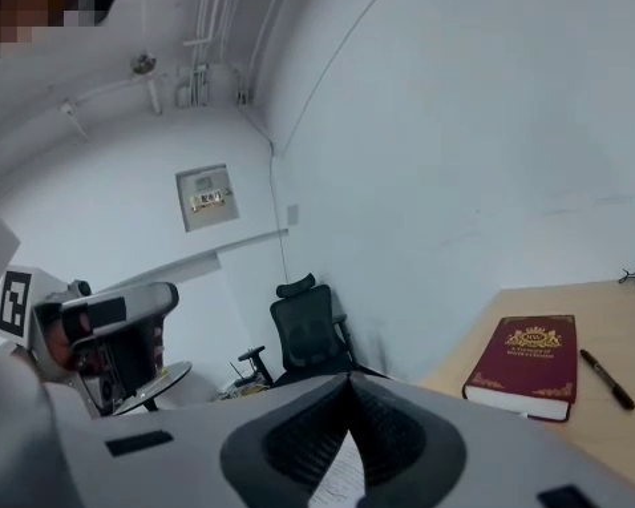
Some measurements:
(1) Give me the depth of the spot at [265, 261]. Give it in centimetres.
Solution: about 176.3 centimetres
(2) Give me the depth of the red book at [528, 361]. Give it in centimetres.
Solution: about 17.0 centimetres
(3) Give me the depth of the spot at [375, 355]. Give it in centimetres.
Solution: about 133.9 centimetres
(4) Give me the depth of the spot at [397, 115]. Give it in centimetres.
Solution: about 70.6 centimetres
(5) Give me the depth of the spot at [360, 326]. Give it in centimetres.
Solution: about 140.2 centimetres
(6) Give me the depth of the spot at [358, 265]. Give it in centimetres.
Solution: about 123.0 centimetres
